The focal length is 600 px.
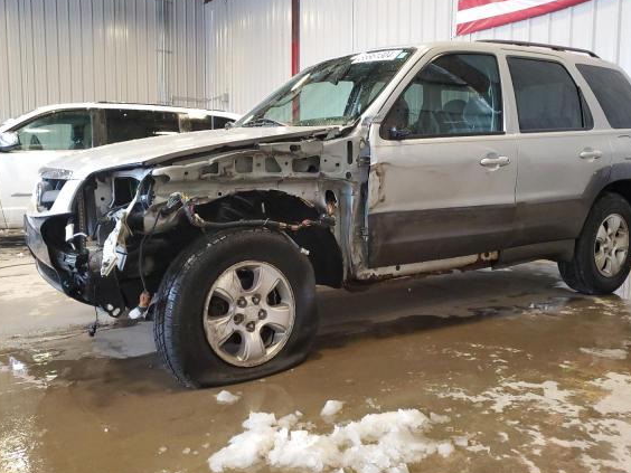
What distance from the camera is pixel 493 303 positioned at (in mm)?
4559

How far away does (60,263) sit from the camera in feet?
9.88

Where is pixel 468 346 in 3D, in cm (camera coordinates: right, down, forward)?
(90, 65, 353)

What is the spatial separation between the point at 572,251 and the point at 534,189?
0.75 m

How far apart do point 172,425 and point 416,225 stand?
5.73ft

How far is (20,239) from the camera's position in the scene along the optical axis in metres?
8.59

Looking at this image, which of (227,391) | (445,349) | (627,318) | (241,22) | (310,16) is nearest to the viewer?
(227,391)

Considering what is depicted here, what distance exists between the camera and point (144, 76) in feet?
46.3

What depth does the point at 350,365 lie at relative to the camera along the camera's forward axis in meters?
3.21

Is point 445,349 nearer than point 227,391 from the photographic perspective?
No

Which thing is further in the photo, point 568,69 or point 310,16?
point 310,16

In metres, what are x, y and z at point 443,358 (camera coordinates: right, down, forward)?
(0.71, 0.68, 3.31)

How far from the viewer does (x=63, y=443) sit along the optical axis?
7.76 ft

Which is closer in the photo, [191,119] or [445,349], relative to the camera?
[445,349]

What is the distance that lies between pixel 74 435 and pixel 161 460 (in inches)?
18.1

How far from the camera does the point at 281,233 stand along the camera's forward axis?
3.07 m

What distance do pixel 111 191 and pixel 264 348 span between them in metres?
1.10

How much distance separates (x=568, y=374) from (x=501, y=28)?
6.41 m

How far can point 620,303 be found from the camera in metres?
4.52

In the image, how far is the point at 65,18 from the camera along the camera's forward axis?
1301 cm

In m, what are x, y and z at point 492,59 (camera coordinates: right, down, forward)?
(1.17, -1.16, 3.91)

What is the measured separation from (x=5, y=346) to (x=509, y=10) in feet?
23.6

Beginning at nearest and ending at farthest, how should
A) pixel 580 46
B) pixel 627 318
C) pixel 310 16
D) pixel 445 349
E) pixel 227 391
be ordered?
1. pixel 227 391
2. pixel 445 349
3. pixel 627 318
4. pixel 580 46
5. pixel 310 16
